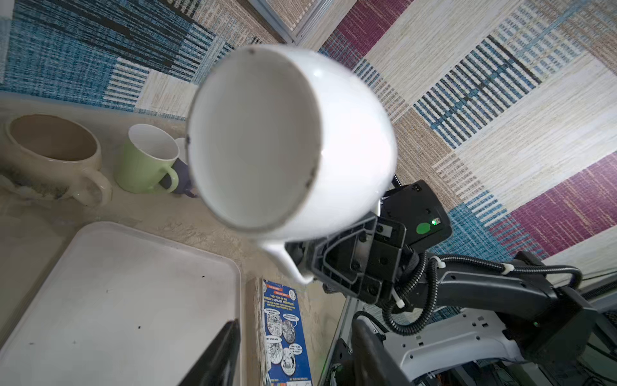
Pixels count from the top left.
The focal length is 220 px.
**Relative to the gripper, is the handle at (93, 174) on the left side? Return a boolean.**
true

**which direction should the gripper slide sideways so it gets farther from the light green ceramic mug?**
right

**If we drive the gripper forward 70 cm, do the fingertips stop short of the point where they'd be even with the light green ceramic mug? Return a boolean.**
false

